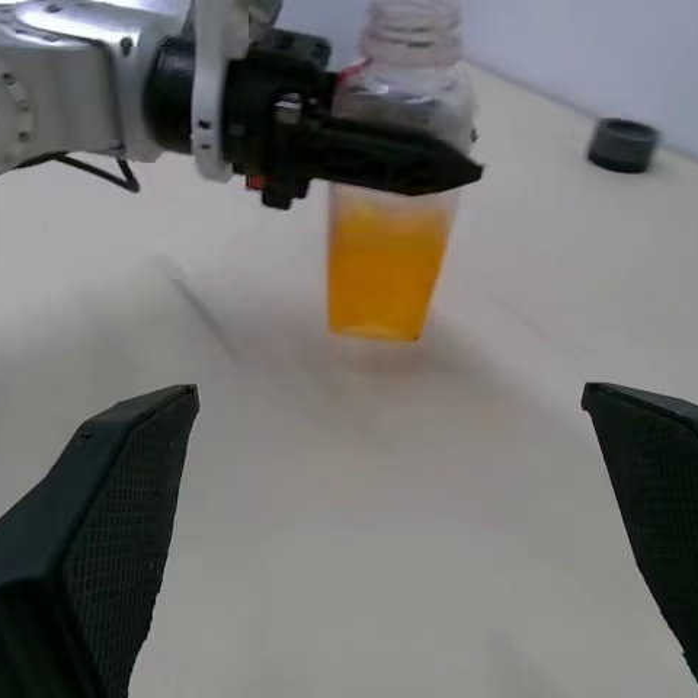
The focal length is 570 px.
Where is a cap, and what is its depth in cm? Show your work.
Location: (624, 144)
Edge pixels: (593, 136), (651, 154)
Apparent size = sqrt((651 - 593)^2 + (154 - 136)^2) = 61 px
Real size: about 5.7 cm
Distance from the camera = focal length * real size / apparent size = 570 * 5.7 / 61 = 53.3 cm
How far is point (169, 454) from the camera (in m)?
0.09
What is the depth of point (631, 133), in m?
0.55
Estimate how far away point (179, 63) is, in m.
0.23
